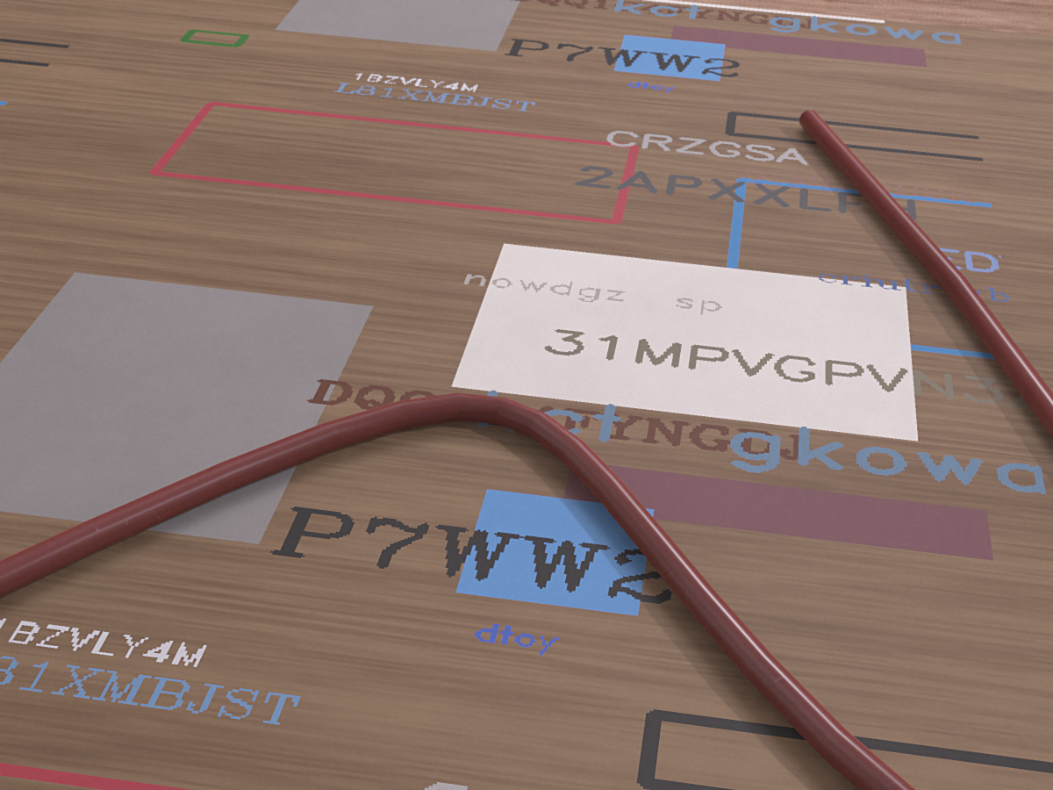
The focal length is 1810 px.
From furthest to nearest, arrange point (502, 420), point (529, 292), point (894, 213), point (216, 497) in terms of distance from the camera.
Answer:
point (894, 213), point (529, 292), point (502, 420), point (216, 497)

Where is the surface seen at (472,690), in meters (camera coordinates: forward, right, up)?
(0.341, -0.010, -0.056)

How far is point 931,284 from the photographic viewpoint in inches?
19.70

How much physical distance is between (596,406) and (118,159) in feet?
0.64

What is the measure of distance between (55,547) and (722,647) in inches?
5.30

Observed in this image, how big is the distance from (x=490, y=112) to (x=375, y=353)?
0.550ft

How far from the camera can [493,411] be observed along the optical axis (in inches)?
16.56

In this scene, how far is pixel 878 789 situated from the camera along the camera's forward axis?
0.32 m

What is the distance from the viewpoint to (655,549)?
374mm

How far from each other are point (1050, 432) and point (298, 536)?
180 mm

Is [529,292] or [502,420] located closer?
[502,420]

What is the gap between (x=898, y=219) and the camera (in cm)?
52.3

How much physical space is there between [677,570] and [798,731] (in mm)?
47

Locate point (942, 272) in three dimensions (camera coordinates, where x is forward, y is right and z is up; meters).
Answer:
(0.495, 0.114, 0.034)

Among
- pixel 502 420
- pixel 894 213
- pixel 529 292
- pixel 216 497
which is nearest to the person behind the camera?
pixel 216 497

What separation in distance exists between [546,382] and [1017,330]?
0.13 metres

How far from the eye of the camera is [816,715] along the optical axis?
0.33m

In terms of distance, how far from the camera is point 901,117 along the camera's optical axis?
61.0 centimetres

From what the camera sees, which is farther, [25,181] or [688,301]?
[25,181]

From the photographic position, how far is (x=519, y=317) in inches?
18.57

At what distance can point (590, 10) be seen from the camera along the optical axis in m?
0.69

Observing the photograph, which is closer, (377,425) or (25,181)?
(377,425)

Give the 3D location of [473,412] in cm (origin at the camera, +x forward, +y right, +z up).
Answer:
(42.1, -1.2, -0.4)
